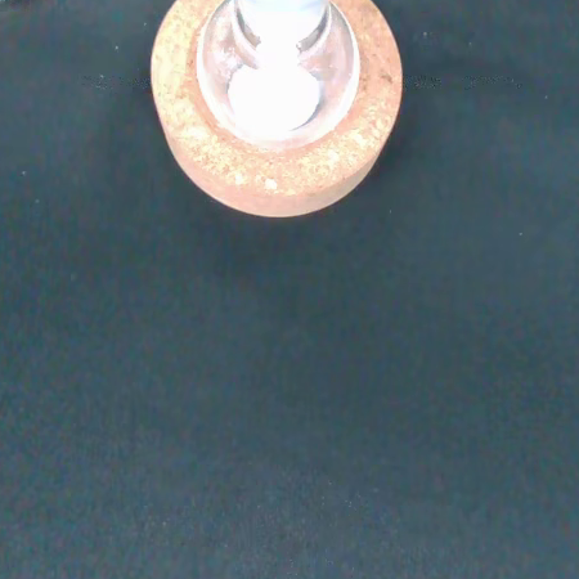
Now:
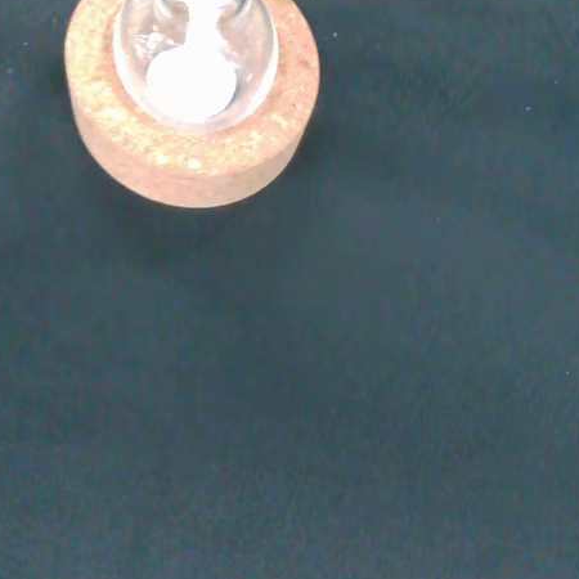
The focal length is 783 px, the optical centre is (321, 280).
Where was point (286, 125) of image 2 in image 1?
[364, 144]
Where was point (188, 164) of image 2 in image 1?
[265, 184]
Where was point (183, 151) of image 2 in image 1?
[260, 171]
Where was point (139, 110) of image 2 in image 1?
[220, 127]
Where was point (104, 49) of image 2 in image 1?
[188, 65]
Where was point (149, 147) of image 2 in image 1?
[228, 167]
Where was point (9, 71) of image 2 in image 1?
[102, 78]
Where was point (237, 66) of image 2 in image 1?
[319, 80]
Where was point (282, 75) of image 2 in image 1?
[363, 90]
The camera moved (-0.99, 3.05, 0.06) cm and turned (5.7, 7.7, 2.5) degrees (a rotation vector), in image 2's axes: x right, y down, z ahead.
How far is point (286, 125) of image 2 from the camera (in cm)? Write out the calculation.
Same point in image 1: (364, 144)
Lens distortion: small
Without the rotation = (364, 144) rotated by (-5.7, -7.7, -2.5) degrees = (254, 224)
Shift in y = 224 − 125 = 99 px
Pixels from centre = 224 − 280 = -56 px
Depth = (focal length × move down − pixels from centre × move ahead) ÷ shift = (783 × 3.05 − (-56) × 0.06) ÷ 99 = (2388.15 − (-3.36)) ÷ 99 = 2391.51 ÷ 99 = 24.2 cm
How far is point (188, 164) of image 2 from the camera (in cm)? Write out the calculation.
Same point in image 1: (265, 184)
Lens distortion: small
Without the rotation = (265, 184) rotated by (-5.7, -7.7, -2.5) degrees = (156, 266)
Shift in y = 266 − 164 = 102 px
Pixels from centre = 266 − 280 = -14 px
Depth = (focal length × move down − pixels from centre × move ahead) ÷ shift = (783 × 3.05 − (-14) × 0.06) ÷ 102 = (2388.15 − (-0.84)) ÷ 102 = 2388.99 ÷ 102 = 23.4 cm
